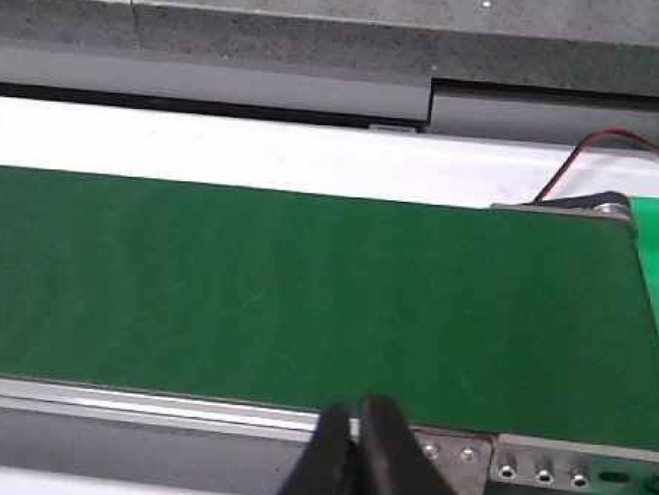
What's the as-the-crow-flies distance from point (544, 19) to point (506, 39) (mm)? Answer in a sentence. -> distance from point (544, 19) to point (506, 39) is roughly 35 mm
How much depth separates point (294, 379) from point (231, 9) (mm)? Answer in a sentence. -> Seen from the camera, point (231, 9) lies further off than point (294, 379) by about 192 mm.
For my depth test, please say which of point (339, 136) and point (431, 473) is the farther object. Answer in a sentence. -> When point (339, 136) and point (431, 473) are compared by camera distance, the farther is point (339, 136).
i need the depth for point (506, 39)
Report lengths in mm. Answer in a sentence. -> The depth of point (506, 39) is 468 mm.
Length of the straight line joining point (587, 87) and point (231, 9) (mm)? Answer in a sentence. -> The vector from point (587, 87) to point (231, 9) has a length of 245 mm.
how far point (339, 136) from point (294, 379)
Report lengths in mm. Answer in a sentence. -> A straight line from point (339, 136) to point (294, 379) would be 273 mm long.
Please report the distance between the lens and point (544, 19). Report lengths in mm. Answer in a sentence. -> Looking through the camera, point (544, 19) is about 480 mm away.
